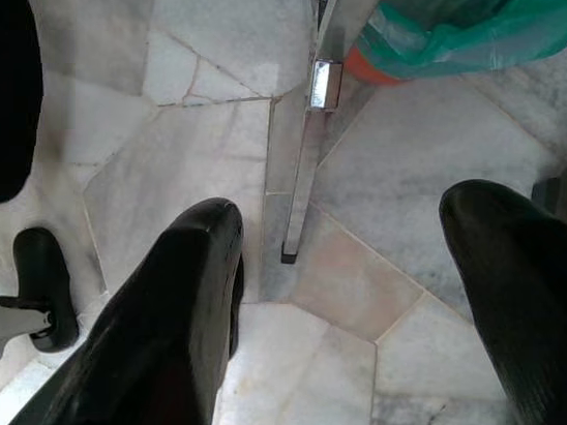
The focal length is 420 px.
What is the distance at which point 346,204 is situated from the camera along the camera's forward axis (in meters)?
0.635

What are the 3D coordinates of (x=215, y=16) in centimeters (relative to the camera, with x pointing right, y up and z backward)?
(-10.0, 29.1, -61.3)

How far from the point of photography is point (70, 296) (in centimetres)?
63.3

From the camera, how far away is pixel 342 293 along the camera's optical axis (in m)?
0.640

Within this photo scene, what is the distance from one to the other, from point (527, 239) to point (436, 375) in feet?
2.153

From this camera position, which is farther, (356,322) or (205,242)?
(356,322)

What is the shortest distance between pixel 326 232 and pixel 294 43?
0.285 meters

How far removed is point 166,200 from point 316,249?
9.41 inches

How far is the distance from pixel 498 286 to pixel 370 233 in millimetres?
568

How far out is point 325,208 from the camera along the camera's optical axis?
635mm

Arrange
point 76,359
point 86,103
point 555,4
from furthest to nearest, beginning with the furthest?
point 86,103 → point 555,4 → point 76,359

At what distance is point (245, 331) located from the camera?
63.9 cm

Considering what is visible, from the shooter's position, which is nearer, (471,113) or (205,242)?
(205,242)

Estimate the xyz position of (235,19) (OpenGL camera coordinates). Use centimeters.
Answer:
(-7.1, 28.6, -61.3)

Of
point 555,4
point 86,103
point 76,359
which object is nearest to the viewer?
point 76,359

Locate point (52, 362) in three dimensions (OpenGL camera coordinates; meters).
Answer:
(-0.354, -0.230, -0.635)

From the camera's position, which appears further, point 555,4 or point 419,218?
point 419,218

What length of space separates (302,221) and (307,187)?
78 millimetres

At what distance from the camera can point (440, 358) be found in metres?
0.648

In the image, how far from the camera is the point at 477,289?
0.087 metres

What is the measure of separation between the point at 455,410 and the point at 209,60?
0.651 m

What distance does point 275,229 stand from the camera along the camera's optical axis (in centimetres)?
63.5

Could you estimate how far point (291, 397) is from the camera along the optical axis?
645mm
